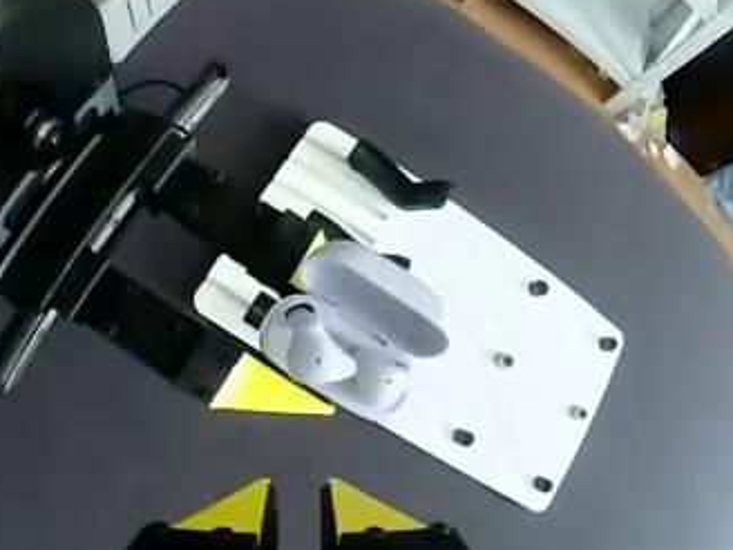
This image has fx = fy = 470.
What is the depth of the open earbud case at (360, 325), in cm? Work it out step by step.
Real size ≈ 4.2 cm
Endpoints: (315, 390), (401, 269)
Apparent size = √((401 - 315)² + (390 - 269)²) = 148 px
Depth = focal length · real size / apparent size = 470 · 4.2 / 148 = 13.3 cm
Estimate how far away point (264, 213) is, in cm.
14.9
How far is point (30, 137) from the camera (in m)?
0.091
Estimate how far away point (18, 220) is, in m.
0.120
